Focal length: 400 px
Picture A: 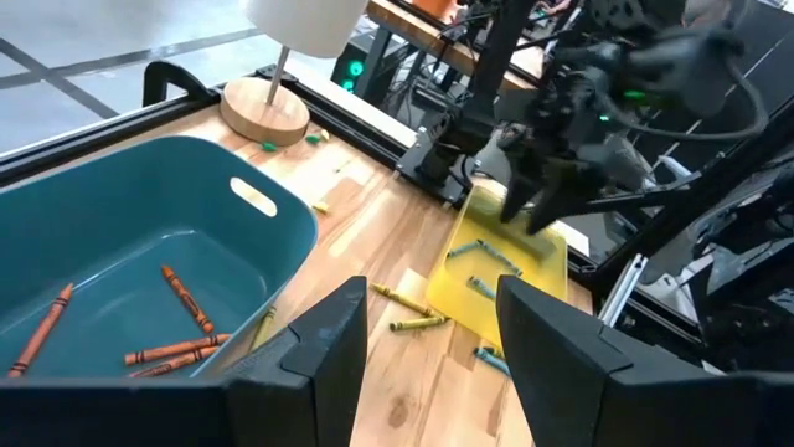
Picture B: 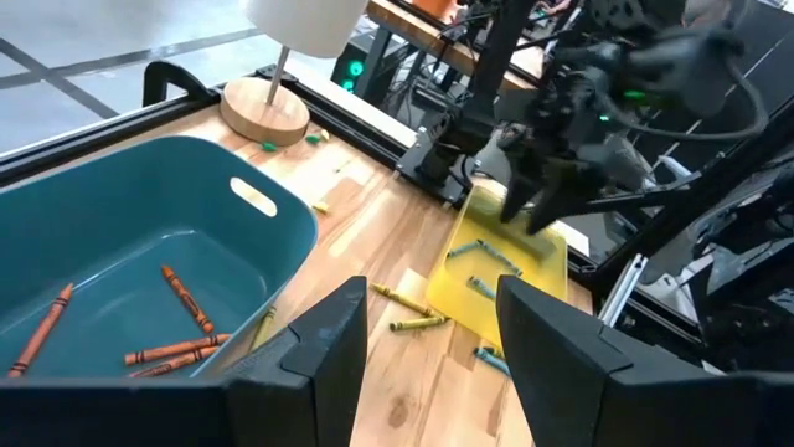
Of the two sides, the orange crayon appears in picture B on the left.
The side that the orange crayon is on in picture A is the left.
